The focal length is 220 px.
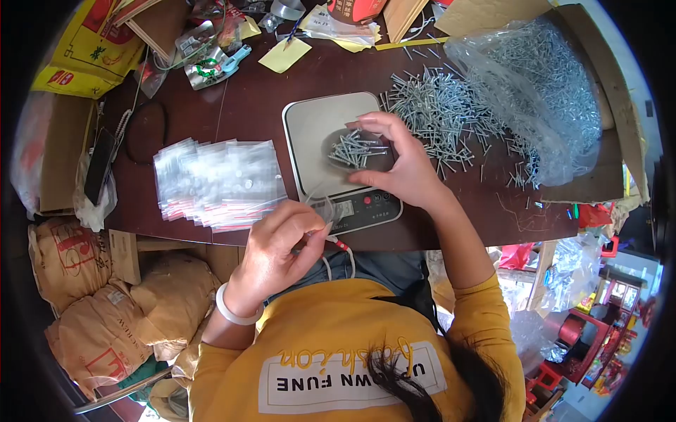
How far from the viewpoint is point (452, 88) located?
1.060ft

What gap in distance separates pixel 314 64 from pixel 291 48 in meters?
0.057

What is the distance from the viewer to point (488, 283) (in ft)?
0.878

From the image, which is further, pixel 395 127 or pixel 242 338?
pixel 242 338

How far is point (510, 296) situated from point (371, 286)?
1108 mm

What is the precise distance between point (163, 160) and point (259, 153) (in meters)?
0.188

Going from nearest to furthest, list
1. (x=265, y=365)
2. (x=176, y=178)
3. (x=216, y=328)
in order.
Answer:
(x=265, y=365) < (x=216, y=328) < (x=176, y=178)

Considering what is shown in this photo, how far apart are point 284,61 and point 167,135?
24.9cm

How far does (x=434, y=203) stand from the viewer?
24.1cm

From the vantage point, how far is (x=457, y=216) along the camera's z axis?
0.244 meters

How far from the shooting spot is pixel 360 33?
30.5cm

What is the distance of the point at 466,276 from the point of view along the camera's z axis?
0.280 metres

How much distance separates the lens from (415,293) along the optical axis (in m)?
0.400

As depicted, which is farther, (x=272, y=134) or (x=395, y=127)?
(x=272, y=134)

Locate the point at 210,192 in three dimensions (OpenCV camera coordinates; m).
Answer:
(-0.203, -0.027, 0.302)

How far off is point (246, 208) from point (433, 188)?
0.860 feet

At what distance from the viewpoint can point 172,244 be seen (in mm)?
621

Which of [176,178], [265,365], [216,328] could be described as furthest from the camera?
[176,178]

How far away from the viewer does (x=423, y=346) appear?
0.199m

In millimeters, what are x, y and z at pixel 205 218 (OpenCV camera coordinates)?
(-214, 15, 303)

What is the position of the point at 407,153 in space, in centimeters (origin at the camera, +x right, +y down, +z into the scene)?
(7.7, -6.2, 22.5)

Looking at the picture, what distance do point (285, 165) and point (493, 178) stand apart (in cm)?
41.6

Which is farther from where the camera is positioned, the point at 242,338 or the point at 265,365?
the point at 242,338
